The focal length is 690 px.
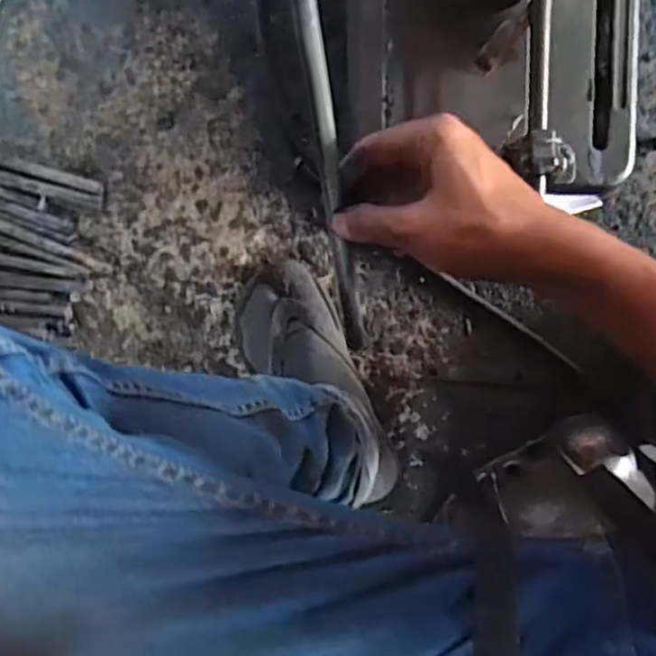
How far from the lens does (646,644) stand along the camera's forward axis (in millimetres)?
338

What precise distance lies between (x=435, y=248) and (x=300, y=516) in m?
0.15

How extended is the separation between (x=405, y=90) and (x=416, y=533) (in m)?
0.42

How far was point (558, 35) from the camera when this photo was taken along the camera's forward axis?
611 millimetres

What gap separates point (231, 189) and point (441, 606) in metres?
0.50

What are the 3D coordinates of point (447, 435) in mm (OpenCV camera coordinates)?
(124, 112, 699)

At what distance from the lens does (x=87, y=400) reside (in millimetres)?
389

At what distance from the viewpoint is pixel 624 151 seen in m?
0.61

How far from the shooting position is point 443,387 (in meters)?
0.70

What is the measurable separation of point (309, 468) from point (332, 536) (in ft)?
0.64

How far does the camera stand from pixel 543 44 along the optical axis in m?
0.59

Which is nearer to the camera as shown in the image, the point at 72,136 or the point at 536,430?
the point at 536,430

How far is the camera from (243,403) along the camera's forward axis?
516 millimetres

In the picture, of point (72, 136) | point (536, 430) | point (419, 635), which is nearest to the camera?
point (419, 635)

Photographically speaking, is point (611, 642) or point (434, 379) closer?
point (611, 642)

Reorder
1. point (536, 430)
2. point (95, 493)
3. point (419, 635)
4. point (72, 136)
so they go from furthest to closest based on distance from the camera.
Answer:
point (72, 136), point (536, 430), point (419, 635), point (95, 493)

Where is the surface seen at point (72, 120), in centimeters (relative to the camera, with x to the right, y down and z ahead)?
(-25.1, -20.5, 75.2)

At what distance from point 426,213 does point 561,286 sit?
74mm

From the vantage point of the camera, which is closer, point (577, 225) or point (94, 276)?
point (577, 225)

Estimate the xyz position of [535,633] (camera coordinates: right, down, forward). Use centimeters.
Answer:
(11.4, 16.8, 35.8)

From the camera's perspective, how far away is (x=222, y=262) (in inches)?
28.86

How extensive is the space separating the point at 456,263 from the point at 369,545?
0.15m

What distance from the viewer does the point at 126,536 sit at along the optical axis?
31.5cm
